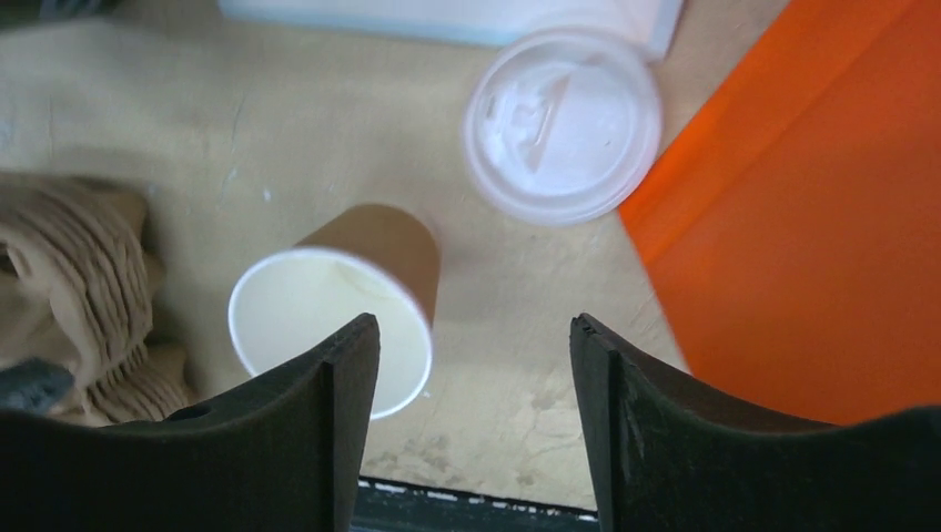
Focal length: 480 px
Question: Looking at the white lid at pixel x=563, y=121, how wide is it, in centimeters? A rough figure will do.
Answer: 10 centimeters or so.

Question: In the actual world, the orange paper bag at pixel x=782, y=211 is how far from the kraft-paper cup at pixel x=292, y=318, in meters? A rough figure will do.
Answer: They're about 0.20 meters apart.

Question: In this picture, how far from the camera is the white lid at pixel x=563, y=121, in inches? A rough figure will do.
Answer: Approximately 9 inches.

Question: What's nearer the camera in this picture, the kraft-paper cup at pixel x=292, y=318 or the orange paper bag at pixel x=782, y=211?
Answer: Looks like the orange paper bag.

